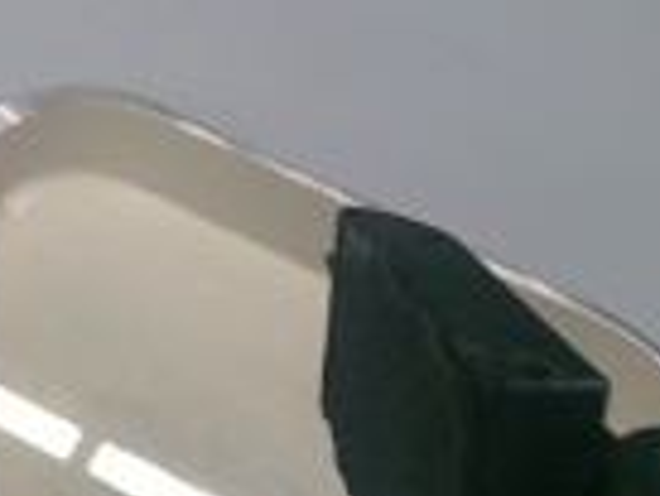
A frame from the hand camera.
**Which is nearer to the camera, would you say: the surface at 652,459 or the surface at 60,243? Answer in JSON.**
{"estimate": "surface at 652,459"}

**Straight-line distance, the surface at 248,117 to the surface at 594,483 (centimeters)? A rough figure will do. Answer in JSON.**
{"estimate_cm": 18}

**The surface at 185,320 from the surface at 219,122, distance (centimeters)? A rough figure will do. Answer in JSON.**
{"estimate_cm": 5}

